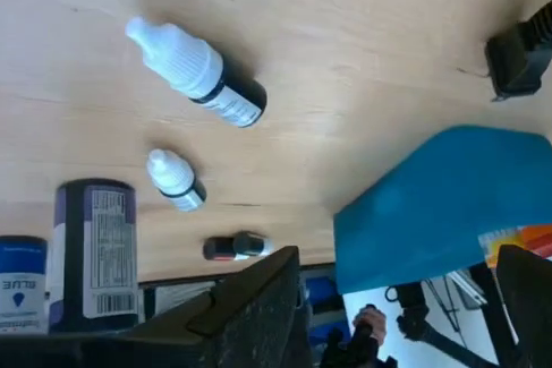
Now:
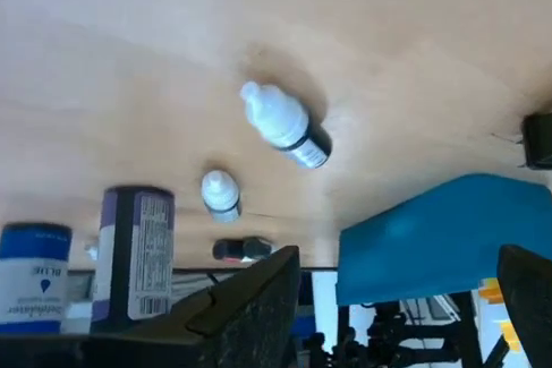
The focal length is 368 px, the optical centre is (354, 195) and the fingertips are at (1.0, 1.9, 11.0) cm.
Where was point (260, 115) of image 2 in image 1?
[154, 57]
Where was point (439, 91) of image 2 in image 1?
[374, 13]
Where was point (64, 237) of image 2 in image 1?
[37, 249]
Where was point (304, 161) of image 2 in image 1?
[232, 116]
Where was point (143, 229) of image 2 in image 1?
[96, 224]
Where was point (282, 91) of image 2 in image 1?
[185, 31]
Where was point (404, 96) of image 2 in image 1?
[336, 26]
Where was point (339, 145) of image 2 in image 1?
[286, 103]
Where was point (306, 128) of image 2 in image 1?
[222, 73]
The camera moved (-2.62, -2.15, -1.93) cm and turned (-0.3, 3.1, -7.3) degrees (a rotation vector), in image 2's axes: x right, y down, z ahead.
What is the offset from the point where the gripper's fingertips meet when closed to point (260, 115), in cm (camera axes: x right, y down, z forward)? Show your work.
In image 1: (154, 57)
Lens distortion: small
Corrected for the turn = (154, 57) rotated by (0.3, -3.1, 7.3) degrees = (147, 24)
Disparity in x = 147 − 260 = -113 px
Pixels from centre = 147 − 354 = -207 px
Depth = (focal length × move right − pixels from centre × move ahead) ÷ disparity = (368 × (-2.62) − (-207) × (-1.93)) ÷ (-113) = (-964.16 − 399.51) ÷ (-113) = -1363.67 ÷ (-113) = 12.1 cm
Right of the camera = (x − centre x) × depth ÷ focal length = (260 − 354) × 12.1 ÷ 368 = -3.1 cm
Down from the camera = (y − centre y) × depth ÷ focal length = (115 − 195) × 12.1 ÷ 368 = -2.6 cm
From the fingertips = (right, down, depth) − fingertips = (-3.1, -2.6, 12.1) − (1.0, 1.9, 11.0) = (-4.1, -4.5, 1.1) cm
If I closed now, would that point be between the fingertips? no
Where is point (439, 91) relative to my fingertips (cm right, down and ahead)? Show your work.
In image 1: (374, 13)
Lens distortion: small
Corrected for the turn = (374, 13) rotated by (0.3, -3.1, 7.3) degrees = (377, 14)
Disparity in y = 14 − 91 = -77 px
Pixels from centre = 14 − 195 = -181 px
Depth = (focal length × move down − pixels from centre × move ahead) ÷ disparity = (368 × (-2.15) − (-181) × (-1.93)) ÷ (-77) = (-791.2 − 349.33) ÷ (-77) = -1140.53 ÷ (-77) = 14.8 cm
Right of the camera = (x − centre x) × depth ÷ focal length = (439 − 354) × 14.8 ÷ 368 = 3.4 cm
Down from the camera = (y − centre y) × depth ÷ focal length = (91 − 195) × 14.8 ÷ 368 = -4.2 cm
From the fingertips = (right, down, depth) − fingertips = (3.4, -4.2, 14.8) − (1.0, 1.9, 11.0) = (2.4, -6.1, 3.8) cm
If I closed now, would that point be between the fingertips? no
